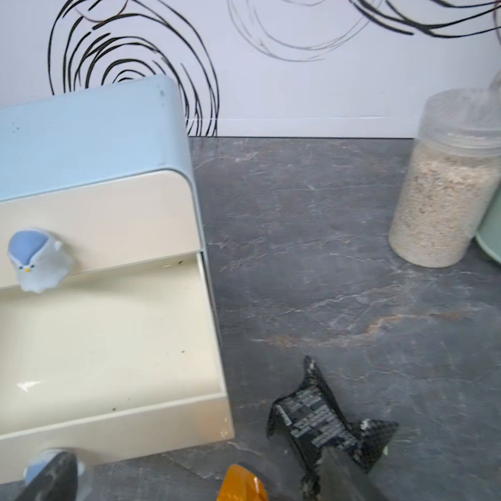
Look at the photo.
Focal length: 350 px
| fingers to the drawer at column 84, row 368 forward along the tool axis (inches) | 4 |
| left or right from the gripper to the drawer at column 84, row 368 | left |
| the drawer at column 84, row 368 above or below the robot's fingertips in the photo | above |
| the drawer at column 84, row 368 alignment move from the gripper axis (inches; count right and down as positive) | [-3, 3] |
